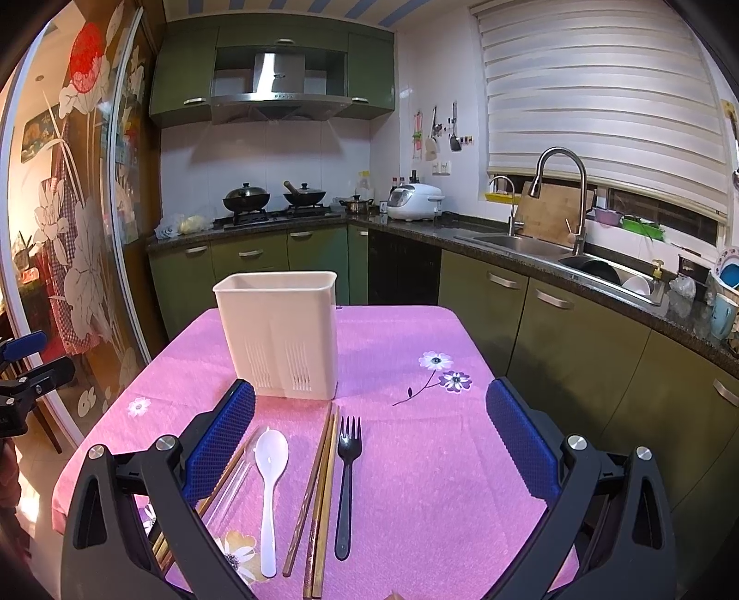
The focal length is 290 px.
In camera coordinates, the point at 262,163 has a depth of 1.9 m.
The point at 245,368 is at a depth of 0.3 m.
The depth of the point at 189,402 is 0.3 m.
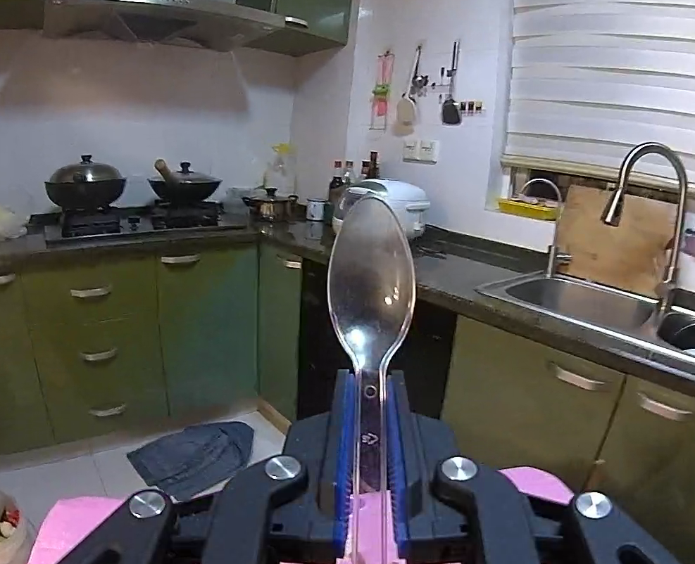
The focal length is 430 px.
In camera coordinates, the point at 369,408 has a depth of 0.1 m.
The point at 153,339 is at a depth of 1.4 m.
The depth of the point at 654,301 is 1.0 m.
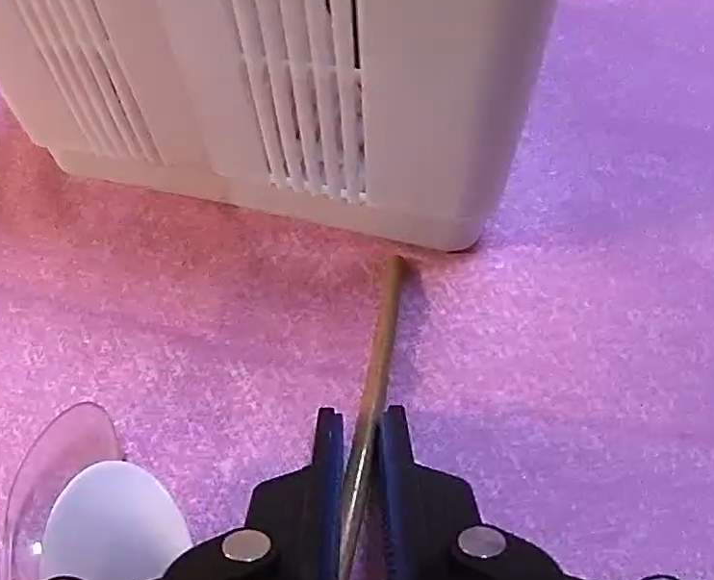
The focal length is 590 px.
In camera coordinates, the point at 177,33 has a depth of 0.1 m.
